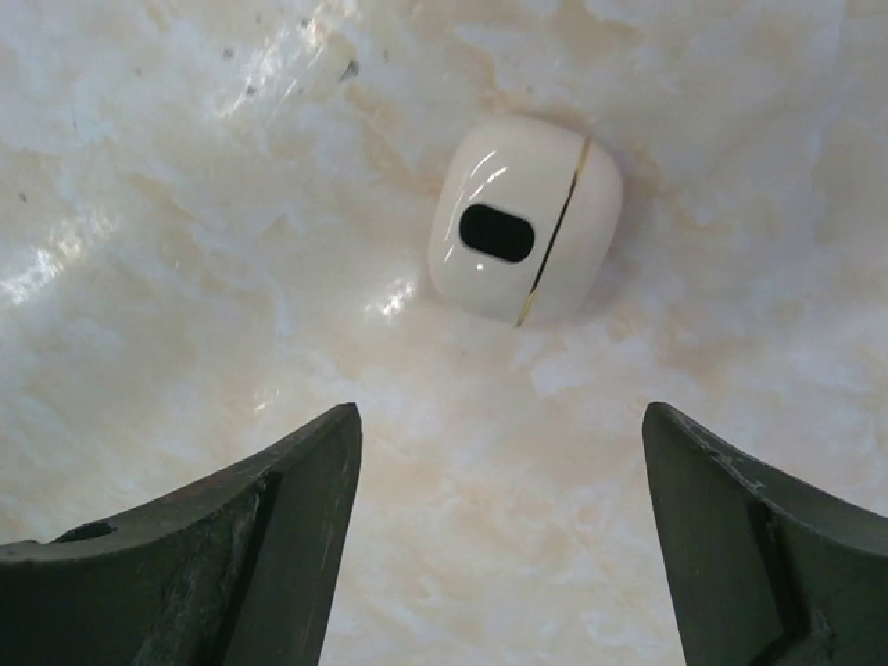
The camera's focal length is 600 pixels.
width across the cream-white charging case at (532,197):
44mm
